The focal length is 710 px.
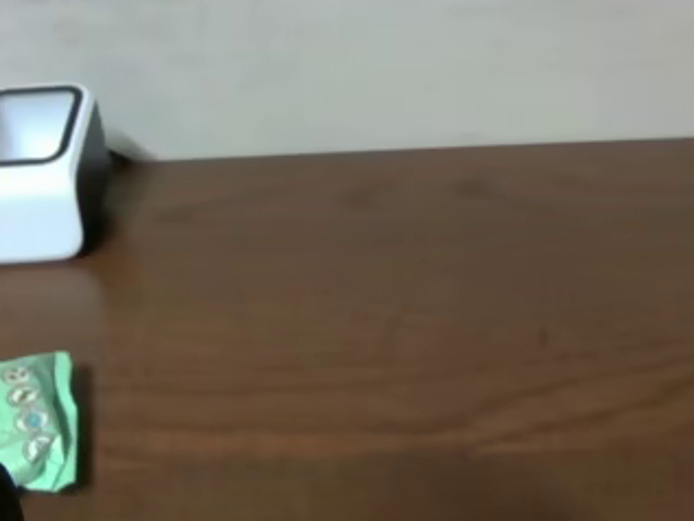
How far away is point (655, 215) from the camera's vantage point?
490 millimetres

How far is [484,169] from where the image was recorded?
1.861 ft

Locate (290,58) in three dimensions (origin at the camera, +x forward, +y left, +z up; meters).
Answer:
(0.568, 0.045, 0.162)

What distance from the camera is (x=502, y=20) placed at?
0.551 m

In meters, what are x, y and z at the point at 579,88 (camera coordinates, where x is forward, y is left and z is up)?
(0.579, -0.191, 0.142)

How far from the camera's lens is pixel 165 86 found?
1.905ft

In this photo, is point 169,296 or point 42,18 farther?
point 42,18

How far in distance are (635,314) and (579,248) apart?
75 mm

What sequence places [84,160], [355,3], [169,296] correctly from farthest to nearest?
[355,3] → [84,160] → [169,296]

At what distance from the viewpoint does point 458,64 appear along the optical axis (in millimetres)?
570

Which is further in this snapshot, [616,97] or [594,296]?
[616,97]

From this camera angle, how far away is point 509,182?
1.790 ft

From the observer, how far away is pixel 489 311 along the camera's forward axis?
0.405 meters

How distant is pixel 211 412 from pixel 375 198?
0.788 feet

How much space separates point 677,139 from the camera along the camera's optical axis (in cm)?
59.9

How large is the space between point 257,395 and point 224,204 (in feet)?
0.712

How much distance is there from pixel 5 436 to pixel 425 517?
0.601 ft

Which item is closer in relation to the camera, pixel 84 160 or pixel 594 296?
pixel 594 296

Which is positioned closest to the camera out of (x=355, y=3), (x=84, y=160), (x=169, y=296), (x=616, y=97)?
(x=169, y=296)

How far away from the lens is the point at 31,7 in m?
0.549

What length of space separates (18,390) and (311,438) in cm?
13.2

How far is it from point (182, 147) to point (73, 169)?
6.35 inches

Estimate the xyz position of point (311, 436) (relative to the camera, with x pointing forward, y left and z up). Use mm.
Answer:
(330, 16, -82)
